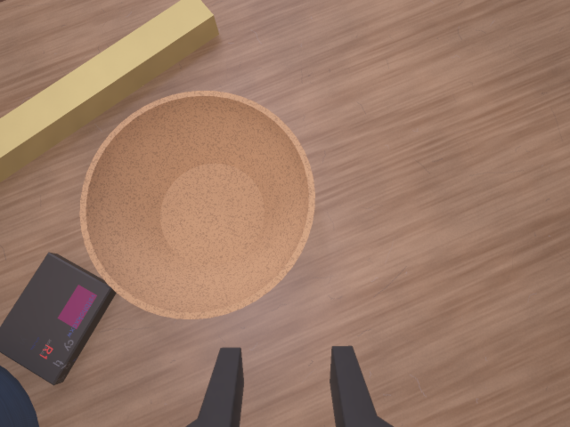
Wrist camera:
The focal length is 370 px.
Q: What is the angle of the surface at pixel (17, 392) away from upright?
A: 0 degrees
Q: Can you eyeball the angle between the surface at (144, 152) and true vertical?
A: 37 degrees
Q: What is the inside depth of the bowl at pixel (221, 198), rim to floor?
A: 3.3cm
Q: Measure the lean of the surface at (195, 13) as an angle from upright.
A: 90 degrees
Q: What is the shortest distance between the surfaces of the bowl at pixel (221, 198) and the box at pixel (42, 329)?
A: 2.2cm
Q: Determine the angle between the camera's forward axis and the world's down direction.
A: 13 degrees
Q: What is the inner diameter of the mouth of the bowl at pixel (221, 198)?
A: 10.5cm
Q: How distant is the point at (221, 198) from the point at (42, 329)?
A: 11.3cm
